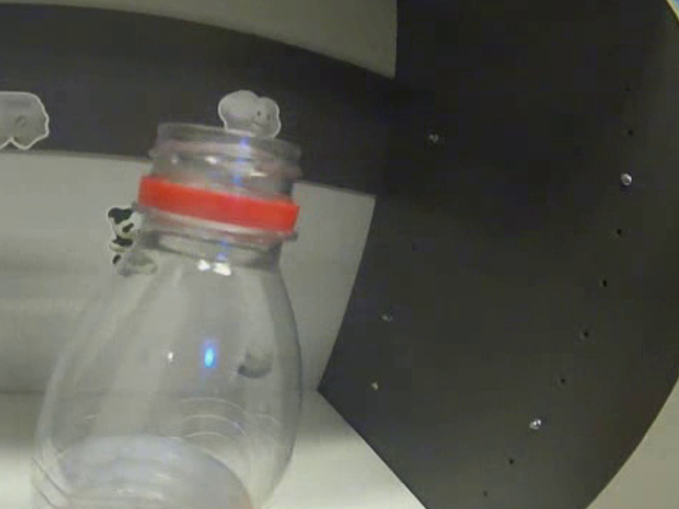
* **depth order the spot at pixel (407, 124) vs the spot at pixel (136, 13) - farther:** the spot at pixel (407, 124)
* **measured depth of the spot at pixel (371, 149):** 39.2 cm
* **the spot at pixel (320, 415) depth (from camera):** 39.1 cm
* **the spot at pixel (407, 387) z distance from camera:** 34.3 cm
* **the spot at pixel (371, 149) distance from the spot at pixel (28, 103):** 26.9 cm
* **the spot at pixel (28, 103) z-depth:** 22.5 cm
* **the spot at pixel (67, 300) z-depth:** 27.5 cm
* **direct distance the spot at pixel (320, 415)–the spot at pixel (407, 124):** 28.7 cm
